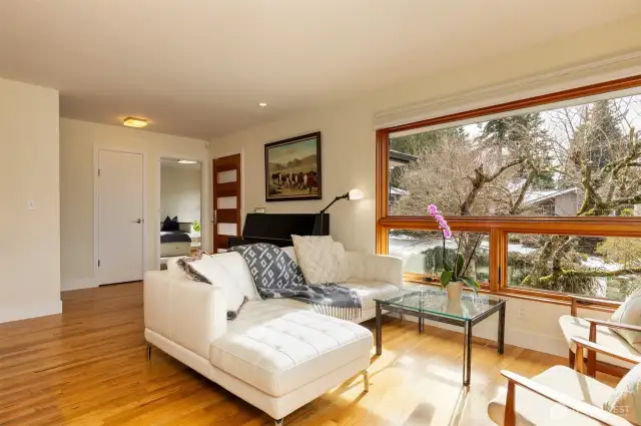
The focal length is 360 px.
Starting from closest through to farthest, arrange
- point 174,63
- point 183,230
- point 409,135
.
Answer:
point 174,63 → point 409,135 → point 183,230

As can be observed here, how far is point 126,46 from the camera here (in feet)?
9.36

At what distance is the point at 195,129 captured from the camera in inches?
224

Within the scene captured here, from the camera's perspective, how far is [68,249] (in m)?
5.05

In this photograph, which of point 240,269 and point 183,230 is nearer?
point 240,269

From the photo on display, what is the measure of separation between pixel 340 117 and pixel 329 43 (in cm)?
148

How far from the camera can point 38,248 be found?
3848 mm

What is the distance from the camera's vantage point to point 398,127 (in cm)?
380

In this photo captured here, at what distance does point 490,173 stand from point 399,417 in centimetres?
230

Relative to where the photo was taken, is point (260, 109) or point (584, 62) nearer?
point (584, 62)

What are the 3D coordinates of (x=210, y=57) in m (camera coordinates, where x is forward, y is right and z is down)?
(3.06, -0.95, -1.34)

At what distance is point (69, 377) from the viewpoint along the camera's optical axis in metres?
2.32

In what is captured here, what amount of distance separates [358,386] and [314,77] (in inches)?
109

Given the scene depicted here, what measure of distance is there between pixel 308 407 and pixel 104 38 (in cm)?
298

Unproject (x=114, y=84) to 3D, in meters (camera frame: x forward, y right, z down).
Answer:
(3.69, -2.14, -1.33)

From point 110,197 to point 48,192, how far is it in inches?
61.0

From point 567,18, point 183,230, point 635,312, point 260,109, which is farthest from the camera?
point 183,230

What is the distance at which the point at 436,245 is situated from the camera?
359cm

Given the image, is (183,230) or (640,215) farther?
(183,230)

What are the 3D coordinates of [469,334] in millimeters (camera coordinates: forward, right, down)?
(2213, 926, 755)

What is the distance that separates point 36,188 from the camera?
3.83 metres

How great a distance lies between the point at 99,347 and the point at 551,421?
3052mm

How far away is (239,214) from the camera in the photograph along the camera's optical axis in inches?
229
